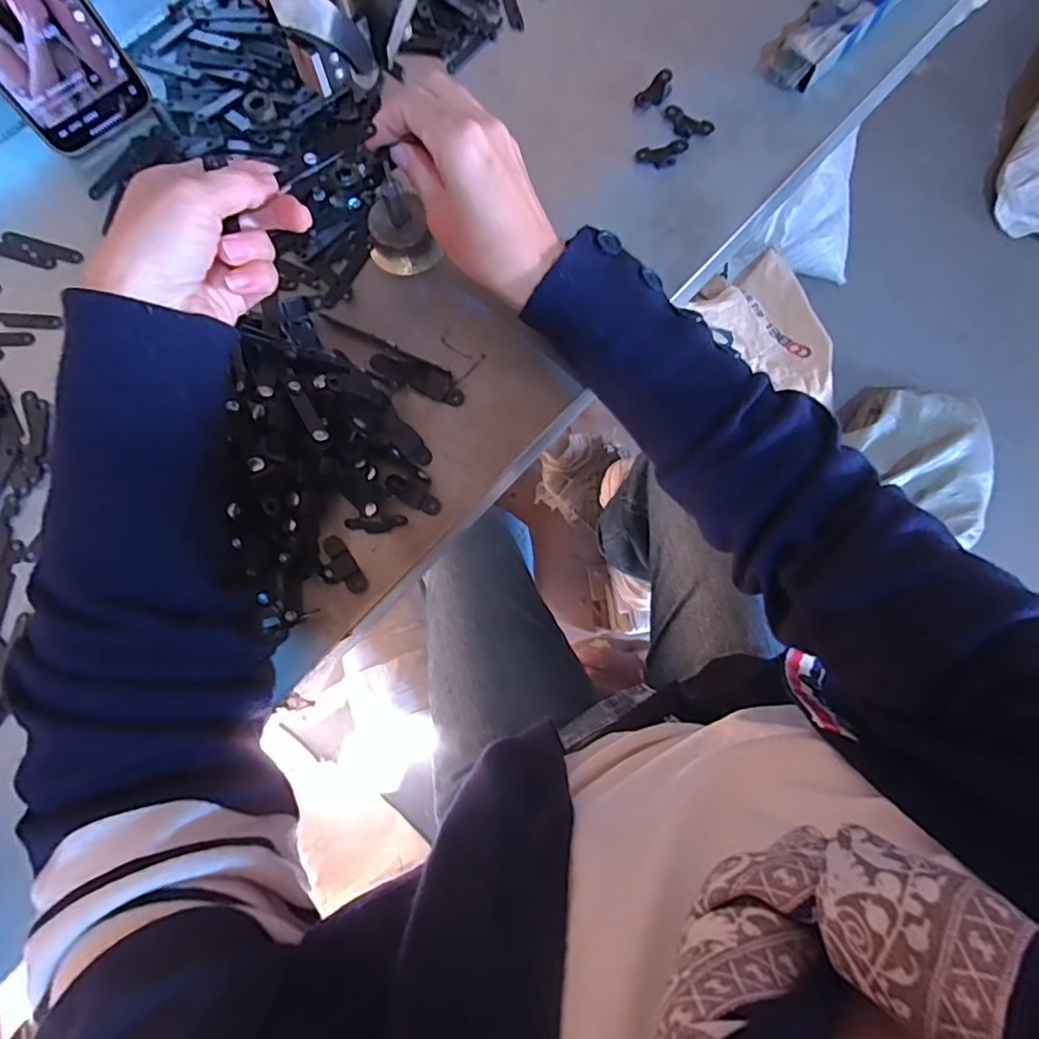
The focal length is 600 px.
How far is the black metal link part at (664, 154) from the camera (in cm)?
38.6
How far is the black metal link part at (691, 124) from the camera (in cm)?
39.0
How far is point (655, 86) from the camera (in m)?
0.40
